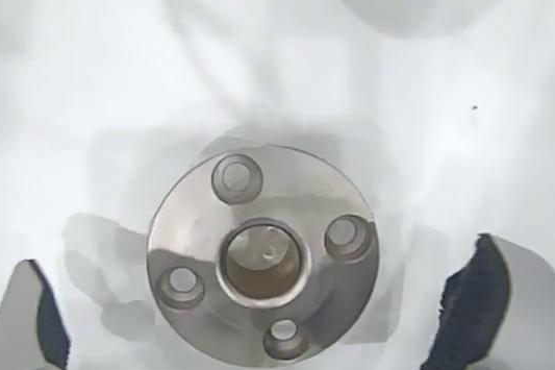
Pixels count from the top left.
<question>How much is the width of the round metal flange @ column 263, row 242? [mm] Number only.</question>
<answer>51</answer>
